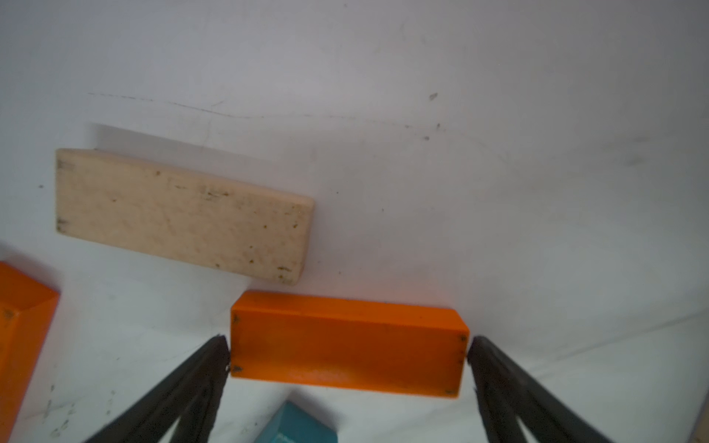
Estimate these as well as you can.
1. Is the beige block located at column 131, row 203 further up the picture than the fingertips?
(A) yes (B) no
A
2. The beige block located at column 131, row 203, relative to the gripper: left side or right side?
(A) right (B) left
B
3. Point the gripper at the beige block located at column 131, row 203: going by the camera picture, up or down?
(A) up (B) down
A
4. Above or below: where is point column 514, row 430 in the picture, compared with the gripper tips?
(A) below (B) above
A
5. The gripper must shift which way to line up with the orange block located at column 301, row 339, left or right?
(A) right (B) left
B
